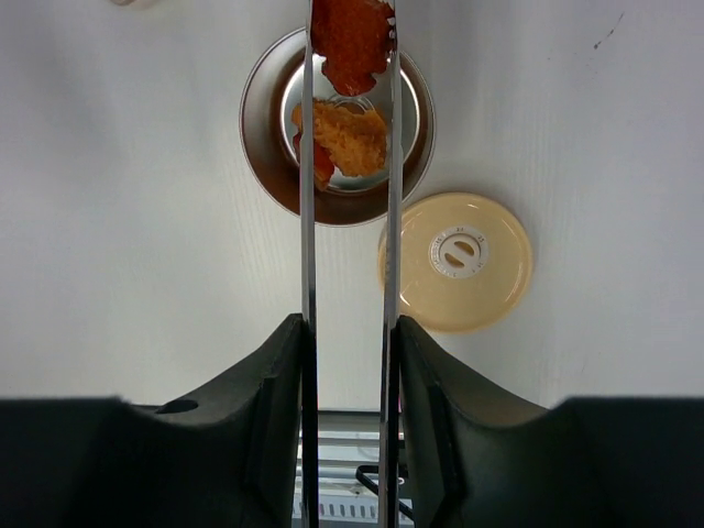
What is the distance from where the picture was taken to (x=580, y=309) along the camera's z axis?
0.341 metres

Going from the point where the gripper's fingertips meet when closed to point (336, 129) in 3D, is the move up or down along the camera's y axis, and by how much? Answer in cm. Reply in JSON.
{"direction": "up", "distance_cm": 10.7}

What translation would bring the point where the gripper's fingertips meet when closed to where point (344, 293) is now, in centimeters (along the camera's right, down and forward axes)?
(-0.8, 0.1, 21.0)

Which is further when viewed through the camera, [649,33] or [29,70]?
[29,70]

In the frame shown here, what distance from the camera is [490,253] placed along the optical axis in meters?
0.321

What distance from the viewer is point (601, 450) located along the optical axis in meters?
0.032

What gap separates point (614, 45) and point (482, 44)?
0.081m

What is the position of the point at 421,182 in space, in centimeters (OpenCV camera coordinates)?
(4.8, -6.3, 31.5)

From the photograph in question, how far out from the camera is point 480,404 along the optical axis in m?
0.074

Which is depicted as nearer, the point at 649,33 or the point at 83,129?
the point at 649,33

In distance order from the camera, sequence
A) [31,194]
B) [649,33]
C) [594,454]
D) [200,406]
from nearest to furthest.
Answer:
[594,454]
[200,406]
[649,33]
[31,194]

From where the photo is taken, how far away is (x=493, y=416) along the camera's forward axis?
2.51 inches

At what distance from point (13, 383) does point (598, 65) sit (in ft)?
1.963

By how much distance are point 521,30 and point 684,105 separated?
0.384ft

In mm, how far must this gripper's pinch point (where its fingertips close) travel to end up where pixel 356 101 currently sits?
194

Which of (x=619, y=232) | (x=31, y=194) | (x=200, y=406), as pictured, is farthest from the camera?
(x=31, y=194)

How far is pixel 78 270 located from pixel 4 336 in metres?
0.126

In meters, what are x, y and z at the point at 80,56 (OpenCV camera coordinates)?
(-0.199, -0.153, 0.307)

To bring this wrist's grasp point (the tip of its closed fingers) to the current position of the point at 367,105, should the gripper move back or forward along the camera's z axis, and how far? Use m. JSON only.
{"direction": "forward", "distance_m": 0.141}

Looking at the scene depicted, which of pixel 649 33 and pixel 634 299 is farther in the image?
pixel 634 299

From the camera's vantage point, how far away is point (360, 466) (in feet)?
1.411

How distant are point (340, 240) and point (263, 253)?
0.215 ft

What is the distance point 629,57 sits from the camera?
26.9 centimetres

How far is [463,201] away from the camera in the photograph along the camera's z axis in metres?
0.309

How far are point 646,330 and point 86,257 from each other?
1.554 ft

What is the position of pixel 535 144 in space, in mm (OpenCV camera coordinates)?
(124, -86, 296)

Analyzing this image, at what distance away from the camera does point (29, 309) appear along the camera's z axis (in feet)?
1.328
